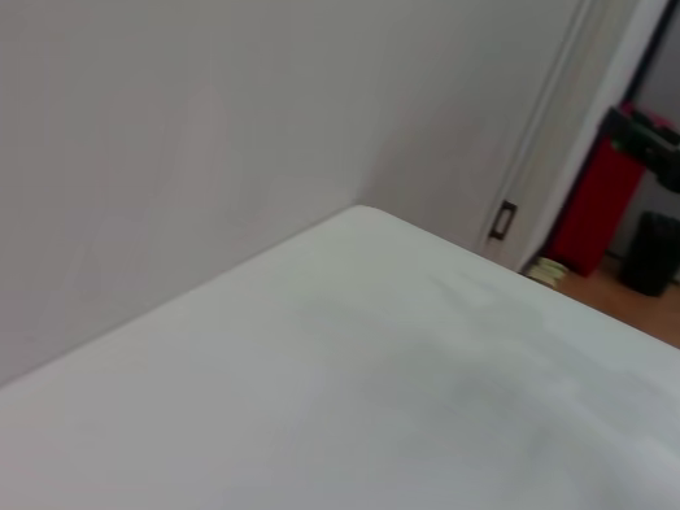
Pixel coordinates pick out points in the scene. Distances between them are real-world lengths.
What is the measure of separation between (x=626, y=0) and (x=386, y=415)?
5.687 ft

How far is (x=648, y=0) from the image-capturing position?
2.059m

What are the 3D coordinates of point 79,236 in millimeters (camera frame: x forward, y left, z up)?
(426, 141, 10)

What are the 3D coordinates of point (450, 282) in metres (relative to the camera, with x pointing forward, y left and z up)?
(0.709, -0.099, -0.024)

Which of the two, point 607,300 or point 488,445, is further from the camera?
point 607,300

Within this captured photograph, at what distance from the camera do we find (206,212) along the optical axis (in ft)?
1.769

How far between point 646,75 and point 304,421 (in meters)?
2.477

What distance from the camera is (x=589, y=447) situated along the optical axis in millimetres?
540

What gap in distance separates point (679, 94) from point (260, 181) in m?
2.367

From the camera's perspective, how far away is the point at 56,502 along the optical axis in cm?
36.5

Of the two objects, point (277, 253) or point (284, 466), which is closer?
point (284, 466)

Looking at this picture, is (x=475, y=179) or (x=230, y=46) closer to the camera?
(x=230, y=46)

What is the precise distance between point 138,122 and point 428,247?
0.396 m

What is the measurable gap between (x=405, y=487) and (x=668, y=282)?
8.181 ft

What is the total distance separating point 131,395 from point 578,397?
330 millimetres

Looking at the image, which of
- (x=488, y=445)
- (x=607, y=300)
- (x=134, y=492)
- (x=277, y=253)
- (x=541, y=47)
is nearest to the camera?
(x=134, y=492)

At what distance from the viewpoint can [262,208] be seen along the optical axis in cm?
61.3

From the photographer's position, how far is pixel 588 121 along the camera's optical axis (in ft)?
7.003

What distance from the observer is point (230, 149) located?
1.736 feet

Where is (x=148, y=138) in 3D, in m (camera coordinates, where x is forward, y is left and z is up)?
(0.443, 0.108, 0.066)

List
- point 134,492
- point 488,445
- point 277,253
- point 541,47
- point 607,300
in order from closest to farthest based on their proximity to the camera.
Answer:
point 134,492, point 488,445, point 277,253, point 541,47, point 607,300

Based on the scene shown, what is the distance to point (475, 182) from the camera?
126.0 centimetres

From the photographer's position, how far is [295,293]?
60.9 centimetres
